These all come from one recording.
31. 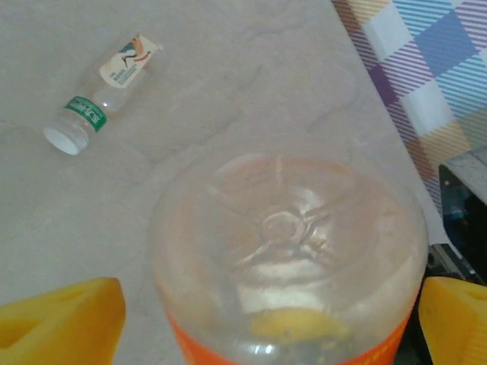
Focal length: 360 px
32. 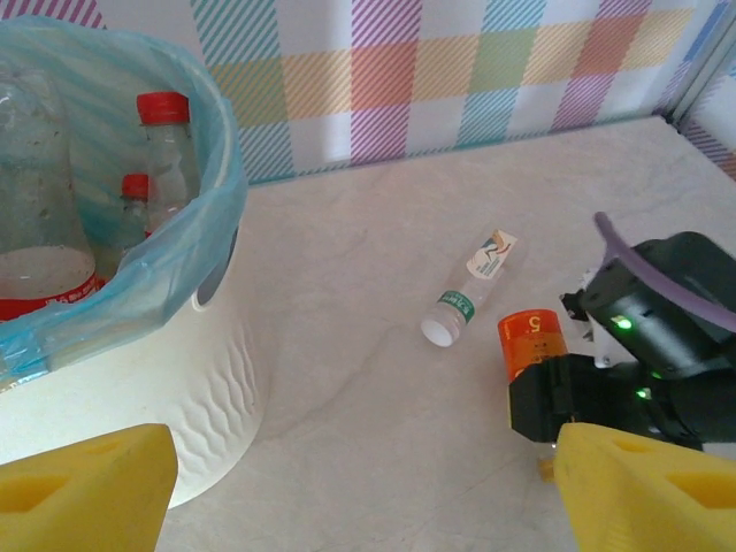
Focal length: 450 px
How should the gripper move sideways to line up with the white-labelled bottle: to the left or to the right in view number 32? right
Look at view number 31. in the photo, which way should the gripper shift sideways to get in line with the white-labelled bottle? left
